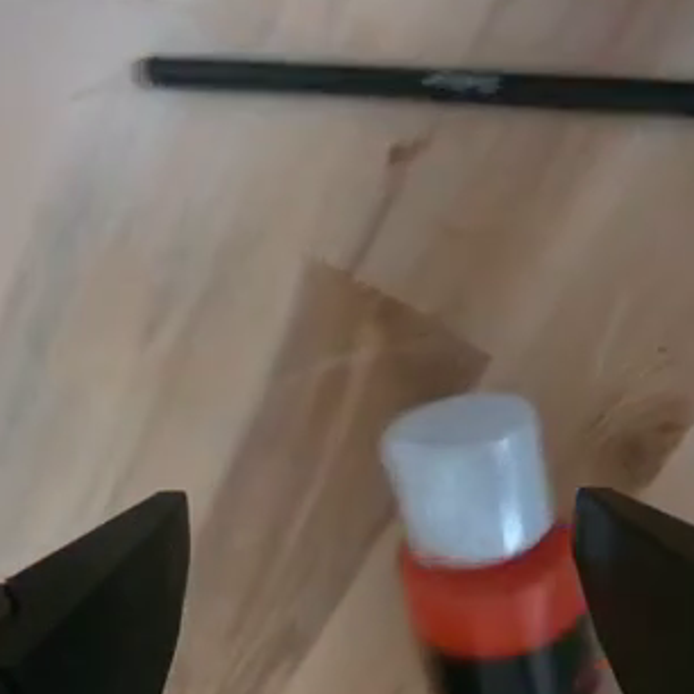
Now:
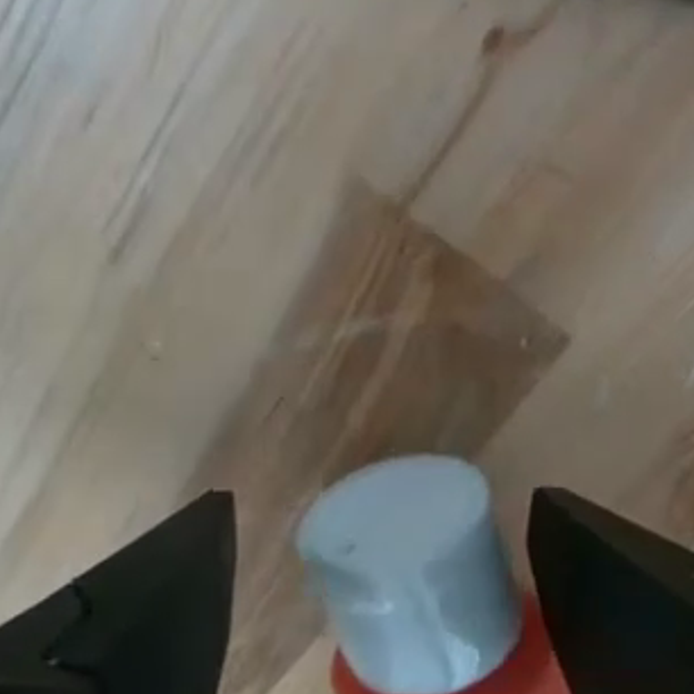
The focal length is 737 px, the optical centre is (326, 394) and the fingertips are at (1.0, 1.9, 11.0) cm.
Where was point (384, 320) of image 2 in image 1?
[348, 357]
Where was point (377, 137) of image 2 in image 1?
[323, 228]
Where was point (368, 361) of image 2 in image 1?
[339, 388]
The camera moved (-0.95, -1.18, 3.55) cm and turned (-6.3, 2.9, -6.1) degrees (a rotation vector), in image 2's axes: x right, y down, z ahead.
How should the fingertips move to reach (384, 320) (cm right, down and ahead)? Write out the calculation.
In image 1: (348, 357)
Lens distortion: small
Corrected for the turn = (348, 357) rotated by (6.3, -2.9, 6.1) degrees = (319, 276)
Disparity in x = 319 - 384 = -65 px
Pixels from centre = 319 - 326 = -7 px
Depth = (focal length · move right - pixels from centre · move ahead) / disparity = (737 · (-0.95) - (-7) · 3.55) / (-65) = (-700.15 - (-24.85)) / (-65) = -675.3 / (-65) = 10.4 cm
Right of the camera = (x - centre x) · depth / focal length = (384 - 326) · 10.4 / 737 = 0.8 cm
Down from the camera = (y - centre y) · depth / focal length = (320 - 394) · 10.4 / 737 = -1.0 cm
From the fingertips = (right, down, depth) - fingertips = (0.8, -1.0, 10.4) - (1.0, 1.9, 11.0) = (-0.2, -2.9, -0.6) cm
If I closed now, would that point be between the fingertips? no
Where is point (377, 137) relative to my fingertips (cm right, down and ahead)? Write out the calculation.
In image 1: (323, 228)
Lens distortion: small
Corrected for the turn = (323, 228) rotated by (6.3, -2.9, 6.1) degrees = (308, 139)
Disparity in x = 308 - 377 = -69 px
Pixels from centre = 308 - 326 = -18 px
Depth = (focal length · move right - pixels from centre · move ahead) / disparity = (737 · (-0.95) - (-18) · 3.55) / (-69) = (-700.15 - (-63.9)) / (-69) = -636.25 / (-69) = 9.2 cm
Right of the camera = (x - centre x) · depth / focal length = (377 - 326) · 9.2 / 737 = 0.6 cm
Down from the camera = (y - centre y) · depth / focal length = (137 - 394) · 9.2 / 737 = -3.2 cm
From the fingertips = (right, down, depth) - fingertips = (0.6, -3.2, 9.2) - (1.0, 1.9, 11.0) = (-0.4, -5.1, -1.8) cm
If I closed now, would that point be between the fingertips? no
